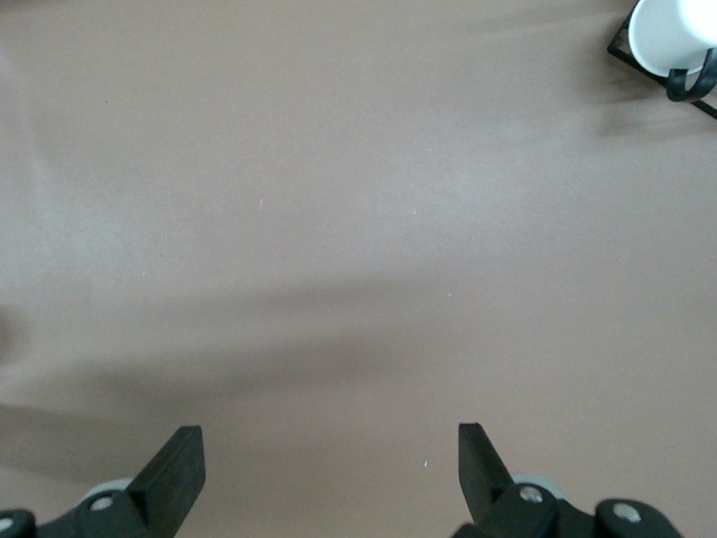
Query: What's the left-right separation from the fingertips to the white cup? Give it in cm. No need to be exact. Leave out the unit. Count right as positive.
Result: +29
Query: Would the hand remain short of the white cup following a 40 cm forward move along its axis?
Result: no
